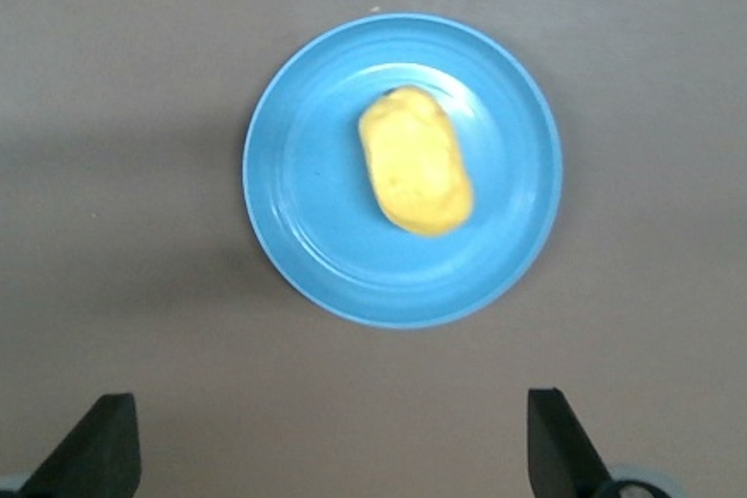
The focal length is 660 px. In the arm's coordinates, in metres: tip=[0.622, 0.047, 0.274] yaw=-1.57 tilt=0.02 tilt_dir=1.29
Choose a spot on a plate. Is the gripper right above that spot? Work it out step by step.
Plate: at (313, 237)
Going straight down, the gripper lands at: (364, 209)
Error right in the picture ≈ -0.033 m
Error up in the picture ≈ -0.017 m
Picture right, in the arm's axes = (cos(yaw), sin(yaw)) = (cos(-1.57), sin(-1.57)) = (0.001, -1.000)
Picture up, in the arm's axes = (-sin(yaw), cos(yaw)) = (1.000, 0.001)
Move = error right × picture right + error up × picture up = -0.033 × (0.001, -1.000) + (-0.017) × (1.000, 0.001) = (-0.017, 0.033) m
New position = tip + move = (0.622, 0.047) + (-0.017, 0.033) = (0.605, 0.080) m
Length of the move = √((-0.017)² + 0.033²) = 0.037 m
Lined up (within 0.02 m)? 0.037 ≥ 0.02, so no
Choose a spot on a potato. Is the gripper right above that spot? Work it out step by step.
Potato: at (416, 160)
Going straight down, the gripper lands at: (364, 209)
Error right in the picture ≈ 0.031 m
Error up in the picture ≈ 0.037 m
Picture right, in the arm's axes = (cos(yaw), sin(yaw)) = (cos(-1.57), sin(-1.57)) = (0.001, -1.000)
Picture up, in the arm's axes = (-sin(yaw), cos(yaw)) = (1.000, 0.001)
Move = error right × picture right + error up × picture up = 0.031 × (0.001, -1.000) + 0.037 × (1.000, 0.001) = (0.037, -0.031) m
New position = tip + move = (0.622, 0.047) + (0.037, -0.031) = (0.659, 0.016) m
Length of the move = √(0.037² + (-0.031)²) = 0.048 m
Lined up (within 0.02 m)? 0.048 ≥ 0.02, so no
